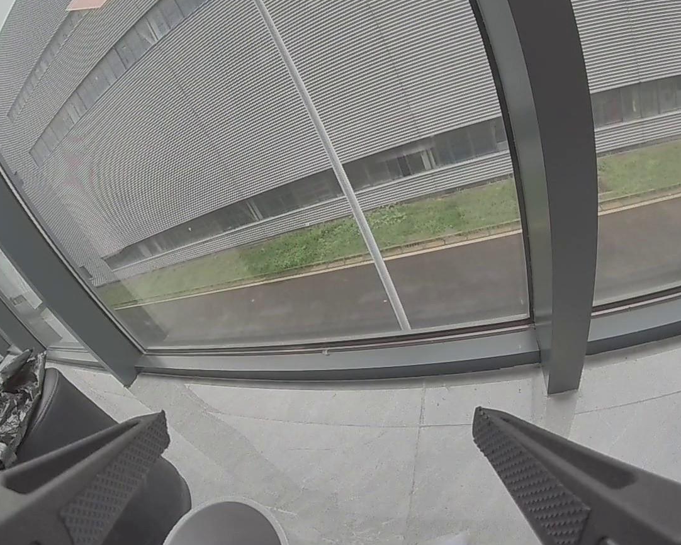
Give me the range from the camera to the spot at pixel x=285, y=440. 73.9 centimetres.
Depth estimate for the spot at pixel x=244, y=16, please. 40.6 centimetres.
what depth is the spot at pixel x=447, y=500 at 51.0 centimetres.
